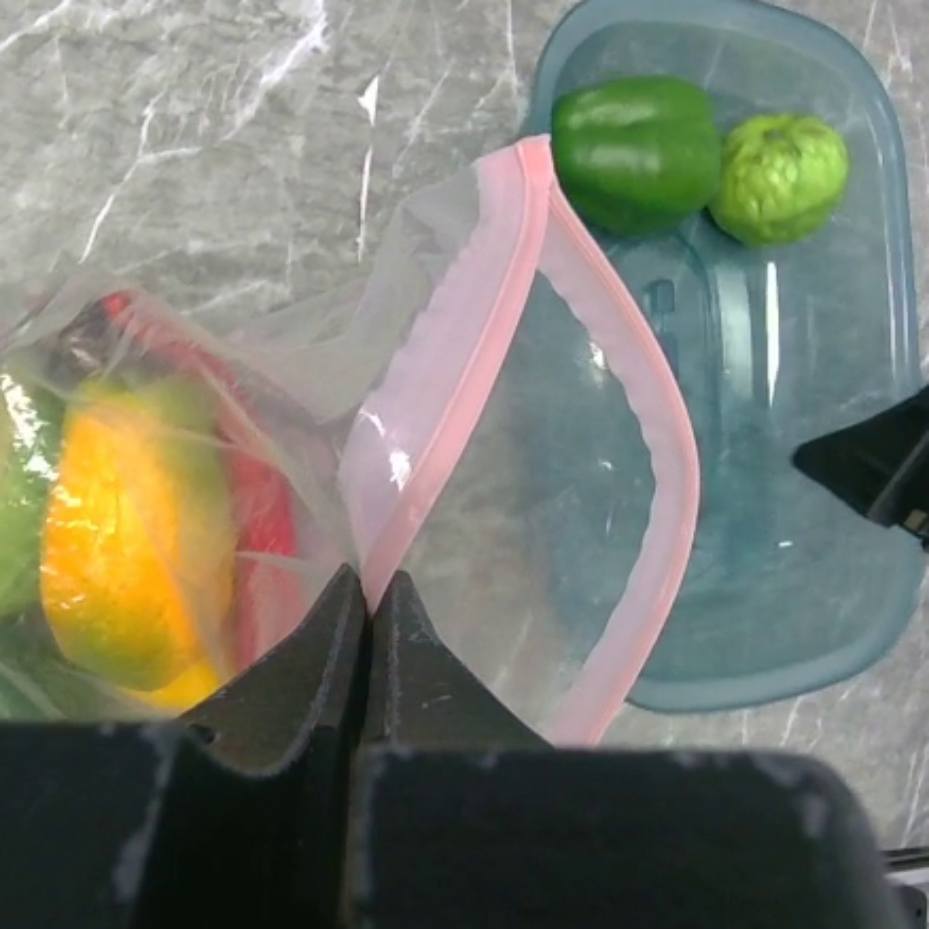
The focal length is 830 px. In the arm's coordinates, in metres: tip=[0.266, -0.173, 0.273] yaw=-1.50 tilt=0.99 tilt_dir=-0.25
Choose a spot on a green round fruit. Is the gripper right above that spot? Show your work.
Green round fruit: pixel (785, 162)
Spot straight below the gripper: (204, 549)
Offset right in the image ≈ 0.312 m
Offset up in the image ≈ 0.206 m
Image right, in the arm's axes = (cos(yaw), sin(yaw)) = (cos(-1.50), sin(-1.50)) = (0.071, -0.997)
Image up, in the arm's axes = (-sin(yaw), cos(yaw)) = (0.997, 0.071)
Move = offset right × image right + offset up × image up = 0.312 × (0.071, -0.997) + 0.206 × (0.997, 0.071) = (0.228, -0.296) m
Target = tip + move = (0.266, -0.173) + (0.228, -0.296) = (0.494, -0.469) m
Distance to move = √(0.228² + (-0.296)²) = 0.374 m
Lined up (within 0.02 m)? 0.374 ≥ 0.02, so no
